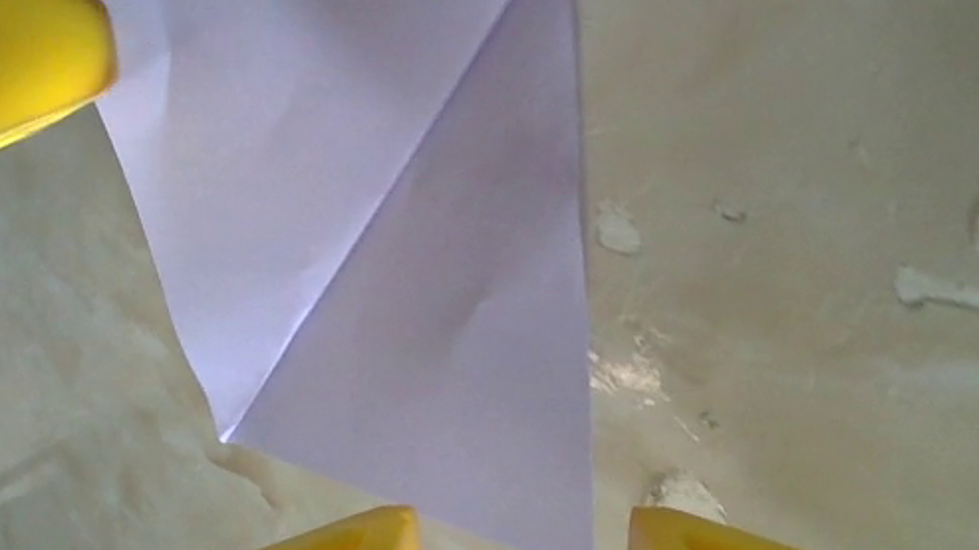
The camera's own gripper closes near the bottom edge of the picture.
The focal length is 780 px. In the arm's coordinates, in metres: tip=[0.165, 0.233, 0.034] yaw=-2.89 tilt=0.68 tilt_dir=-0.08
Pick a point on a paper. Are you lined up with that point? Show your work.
Paper: at (342, 114)
Going straight down, the gripper lands at: (633, 459)
Gap right in the picture ≈ -0.057 m
Gap up in the picture ≈ 0.048 m
Picture right, in the arm's axes = (cos(yaw), sin(yaw)) = (cos(-2.89), sin(-2.89)) = (-0.969, -0.249)
Picture up, in the arm's axes = (-sin(yaw), cos(yaw)) = (0.249, -0.969)
Move = gap right * picture right + gap up * picture up = -0.057 * (-0.969, -0.249) + 0.048 * (0.249, -0.969) = (0.067, -0.032) m
Goal = tip + move = (0.165, 0.233) + (0.067, -0.032) = (0.232, 0.201) m
Length of the move = sqrt(0.067^2 + (-0.032)^2) = 0.074 m
Lined up (within 0.02 m)? 0.074 >= 0.02, so no
